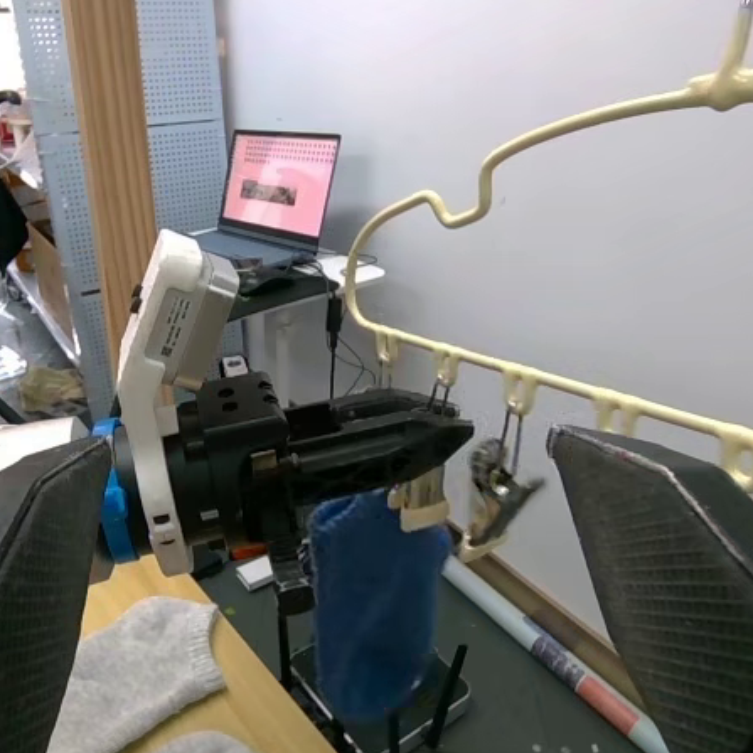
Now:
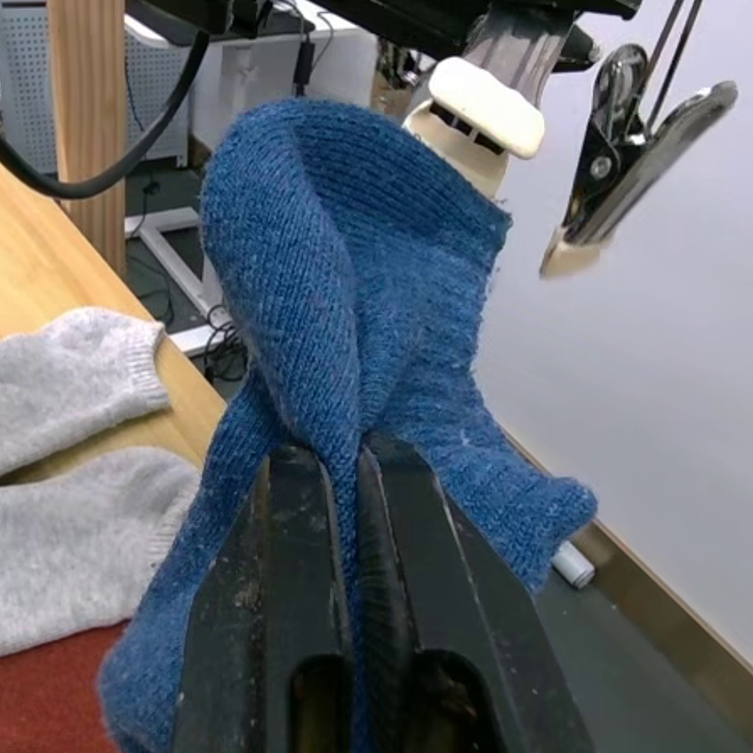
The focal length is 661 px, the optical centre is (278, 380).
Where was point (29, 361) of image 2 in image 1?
[105, 656]
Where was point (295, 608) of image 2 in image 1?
on the gripper
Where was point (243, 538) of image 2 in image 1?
on the gripper
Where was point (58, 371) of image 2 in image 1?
[129, 663]
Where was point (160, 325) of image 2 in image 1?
[214, 608]
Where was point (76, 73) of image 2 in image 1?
hidden
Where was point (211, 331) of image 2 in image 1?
hidden
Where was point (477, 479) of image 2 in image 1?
moved
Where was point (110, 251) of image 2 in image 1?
hidden
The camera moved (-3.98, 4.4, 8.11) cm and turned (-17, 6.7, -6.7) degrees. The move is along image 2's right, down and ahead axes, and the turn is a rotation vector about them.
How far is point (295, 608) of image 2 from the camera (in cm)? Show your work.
Same point in image 1: it moves with the camera, so can't triangulate
Depth by eye ~ 6.2 cm
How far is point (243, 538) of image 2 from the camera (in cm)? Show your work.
Same point in image 1: it moves with the camera, so can't triangulate
Depth by eye ~ 7.4 cm
